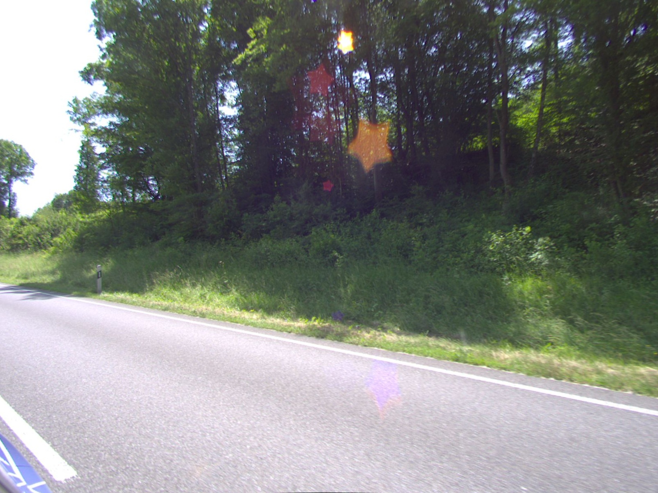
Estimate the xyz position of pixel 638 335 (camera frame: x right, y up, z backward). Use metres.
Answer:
(4.47, -1.25, -5.94)

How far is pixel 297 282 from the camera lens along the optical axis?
13.5 m

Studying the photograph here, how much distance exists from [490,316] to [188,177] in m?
24.4

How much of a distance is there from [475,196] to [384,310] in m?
13.9

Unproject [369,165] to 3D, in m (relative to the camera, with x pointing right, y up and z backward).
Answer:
(2.15, 4.19, -21.91)

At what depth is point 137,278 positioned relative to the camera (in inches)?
799

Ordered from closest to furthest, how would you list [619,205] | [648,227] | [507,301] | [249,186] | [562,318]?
[562,318], [507,301], [648,227], [619,205], [249,186]

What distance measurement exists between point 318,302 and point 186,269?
11.2 meters

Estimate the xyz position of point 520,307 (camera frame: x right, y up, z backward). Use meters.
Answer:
(4.08, -1.26, -8.76)

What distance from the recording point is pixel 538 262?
10.4 meters

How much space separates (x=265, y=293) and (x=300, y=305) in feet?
7.37

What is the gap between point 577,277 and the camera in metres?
9.45

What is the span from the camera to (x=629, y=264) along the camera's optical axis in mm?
9001

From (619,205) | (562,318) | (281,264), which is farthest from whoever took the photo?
(281,264)

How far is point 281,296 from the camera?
40.5 feet

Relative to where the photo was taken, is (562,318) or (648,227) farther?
(648,227)

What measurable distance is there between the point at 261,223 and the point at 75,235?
103ft

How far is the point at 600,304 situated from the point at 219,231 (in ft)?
65.6

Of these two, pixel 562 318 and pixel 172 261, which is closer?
pixel 562 318

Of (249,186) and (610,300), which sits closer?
(610,300)

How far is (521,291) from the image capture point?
30.7 feet

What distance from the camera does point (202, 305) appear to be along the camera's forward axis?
1171cm

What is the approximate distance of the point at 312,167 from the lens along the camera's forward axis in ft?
91.8
